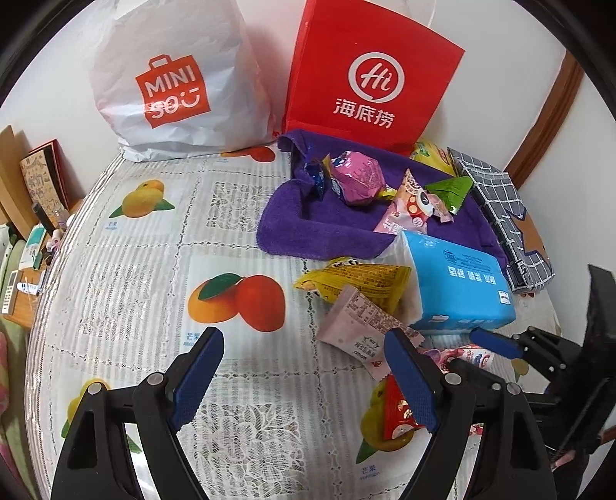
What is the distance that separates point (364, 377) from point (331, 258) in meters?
0.12

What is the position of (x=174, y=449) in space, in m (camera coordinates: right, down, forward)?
(-0.034, 0.048, 0.041)

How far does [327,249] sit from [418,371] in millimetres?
156

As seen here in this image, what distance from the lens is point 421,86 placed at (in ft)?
0.80

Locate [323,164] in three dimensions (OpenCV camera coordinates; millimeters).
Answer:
(25, -132, 286)

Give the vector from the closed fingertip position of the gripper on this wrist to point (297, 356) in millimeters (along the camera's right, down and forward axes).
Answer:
(-5, 35, 46)

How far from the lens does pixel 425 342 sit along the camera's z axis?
20.4cm

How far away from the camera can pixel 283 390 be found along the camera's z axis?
0.16 meters

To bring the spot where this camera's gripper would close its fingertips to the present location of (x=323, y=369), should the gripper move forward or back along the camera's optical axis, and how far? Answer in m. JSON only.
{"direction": "forward", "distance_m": 0.043}

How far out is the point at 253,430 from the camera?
136mm

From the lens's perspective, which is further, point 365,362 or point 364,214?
point 364,214

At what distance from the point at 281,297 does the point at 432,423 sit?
6.29 inches

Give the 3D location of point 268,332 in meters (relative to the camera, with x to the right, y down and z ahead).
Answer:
(-0.028, 0.052, 0.182)

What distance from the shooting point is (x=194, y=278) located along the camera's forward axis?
19.3cm

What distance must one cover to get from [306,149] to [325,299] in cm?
24.5

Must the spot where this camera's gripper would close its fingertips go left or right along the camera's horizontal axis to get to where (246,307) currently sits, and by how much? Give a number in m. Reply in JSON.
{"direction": "left", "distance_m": 0.047}

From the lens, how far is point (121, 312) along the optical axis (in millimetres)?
158

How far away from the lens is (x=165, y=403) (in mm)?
60

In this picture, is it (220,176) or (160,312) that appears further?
(220,176)

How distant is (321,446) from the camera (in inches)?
5.38

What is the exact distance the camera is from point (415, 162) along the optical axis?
0.36m

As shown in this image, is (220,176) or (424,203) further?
(220,176)

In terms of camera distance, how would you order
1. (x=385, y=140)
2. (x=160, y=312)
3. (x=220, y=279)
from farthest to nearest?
1. (x=385, y=140)
2. (x=220, y=279)
3. (x=160, y=312)

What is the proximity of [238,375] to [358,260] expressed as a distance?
15.5cm

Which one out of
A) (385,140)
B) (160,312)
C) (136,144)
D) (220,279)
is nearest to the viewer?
(160,312)

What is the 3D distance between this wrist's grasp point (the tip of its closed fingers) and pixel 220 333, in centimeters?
4.6

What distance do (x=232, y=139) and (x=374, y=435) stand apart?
1.244 ft
